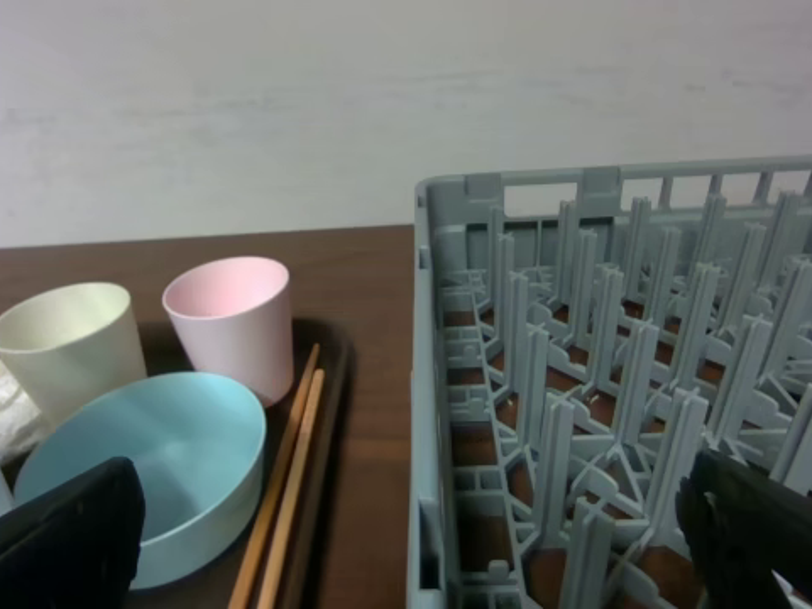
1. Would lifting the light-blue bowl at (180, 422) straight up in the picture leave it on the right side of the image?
No.
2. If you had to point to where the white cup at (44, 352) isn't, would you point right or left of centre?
Right.
